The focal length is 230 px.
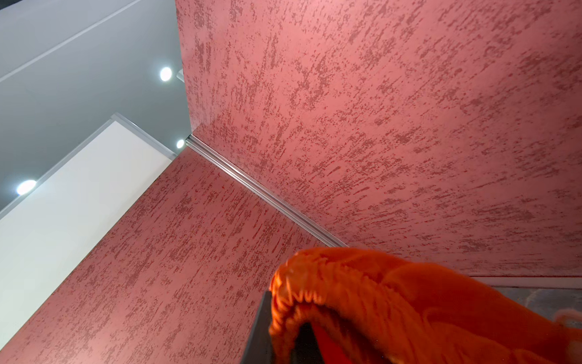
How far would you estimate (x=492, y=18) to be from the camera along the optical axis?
0.255 meters

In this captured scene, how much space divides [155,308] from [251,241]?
0.350 m

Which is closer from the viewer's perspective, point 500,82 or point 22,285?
point 500,82

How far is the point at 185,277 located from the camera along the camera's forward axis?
727 millimetres

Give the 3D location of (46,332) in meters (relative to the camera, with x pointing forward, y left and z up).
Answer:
(0.578, 0.657, -0.377)

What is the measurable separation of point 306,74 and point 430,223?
448mm

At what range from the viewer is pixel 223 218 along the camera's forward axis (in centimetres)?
82.8

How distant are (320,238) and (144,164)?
72.2cm

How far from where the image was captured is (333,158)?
0.553m

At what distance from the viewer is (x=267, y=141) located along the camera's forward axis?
63.2 centimetres

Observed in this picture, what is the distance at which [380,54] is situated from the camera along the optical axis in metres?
0.330

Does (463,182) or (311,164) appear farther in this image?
(311,164)

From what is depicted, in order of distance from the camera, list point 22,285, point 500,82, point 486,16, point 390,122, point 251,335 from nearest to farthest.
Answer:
point 251,335 → point 486,16 → point 500,82 → point 390,122 → point 22,285

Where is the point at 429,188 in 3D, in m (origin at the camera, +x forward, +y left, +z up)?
(0.486, -0.285, -0.011)

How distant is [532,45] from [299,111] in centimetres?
33.5

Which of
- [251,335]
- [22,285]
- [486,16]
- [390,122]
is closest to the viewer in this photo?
[251,335]

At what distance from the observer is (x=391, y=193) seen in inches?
21.81

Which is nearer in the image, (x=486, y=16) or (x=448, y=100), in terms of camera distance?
(x=486, y=16)

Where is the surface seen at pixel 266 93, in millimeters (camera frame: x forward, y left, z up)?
(487, 54, 183)

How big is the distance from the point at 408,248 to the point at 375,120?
1.530 feet

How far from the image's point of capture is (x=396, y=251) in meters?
0.770

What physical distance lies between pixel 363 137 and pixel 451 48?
194mm

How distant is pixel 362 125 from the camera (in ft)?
1.444
